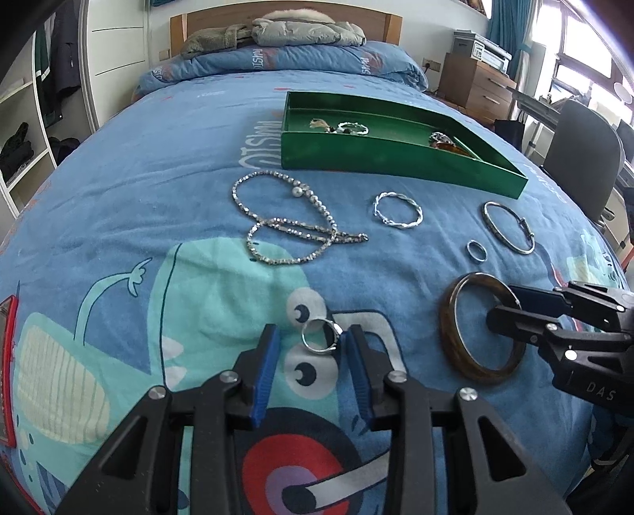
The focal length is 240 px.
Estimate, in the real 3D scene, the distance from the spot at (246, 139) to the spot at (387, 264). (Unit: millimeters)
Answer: Approx. 208 mm
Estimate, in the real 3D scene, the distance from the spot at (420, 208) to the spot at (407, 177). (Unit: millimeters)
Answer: Approx. 48 mm
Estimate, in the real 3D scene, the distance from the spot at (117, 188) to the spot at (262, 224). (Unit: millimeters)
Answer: Approx. 185 mm
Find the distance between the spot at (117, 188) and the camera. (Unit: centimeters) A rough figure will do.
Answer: Approx. 19 cm
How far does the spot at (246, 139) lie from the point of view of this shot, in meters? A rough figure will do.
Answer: Approx. 0.24 m
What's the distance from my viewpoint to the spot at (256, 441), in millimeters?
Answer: Approx. 86 mm
